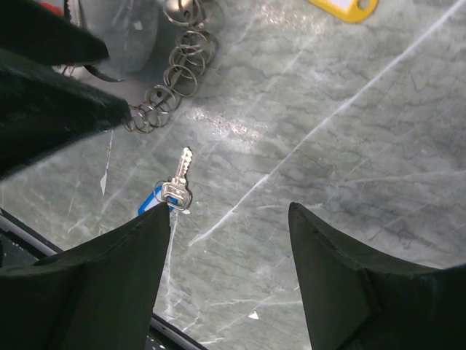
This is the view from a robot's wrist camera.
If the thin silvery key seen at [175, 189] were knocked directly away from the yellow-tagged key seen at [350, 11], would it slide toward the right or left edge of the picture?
Left
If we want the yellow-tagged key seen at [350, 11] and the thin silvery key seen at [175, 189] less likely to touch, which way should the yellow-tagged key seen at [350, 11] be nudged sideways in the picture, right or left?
Right
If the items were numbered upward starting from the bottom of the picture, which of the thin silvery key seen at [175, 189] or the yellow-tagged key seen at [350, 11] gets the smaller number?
The thin silvery key
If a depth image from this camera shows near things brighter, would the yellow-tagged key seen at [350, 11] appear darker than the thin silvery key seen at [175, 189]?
No
